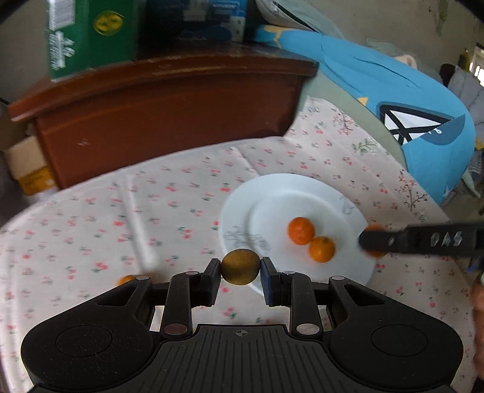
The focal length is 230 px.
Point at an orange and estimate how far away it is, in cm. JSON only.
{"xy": [299, 228], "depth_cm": 25.2}
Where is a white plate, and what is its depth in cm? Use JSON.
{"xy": [257, 212], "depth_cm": 29.2}
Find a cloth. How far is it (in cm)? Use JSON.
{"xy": [148, 217], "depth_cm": 26.8}
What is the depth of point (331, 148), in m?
0.367
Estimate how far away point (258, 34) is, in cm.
42.9
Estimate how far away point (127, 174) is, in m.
0.311
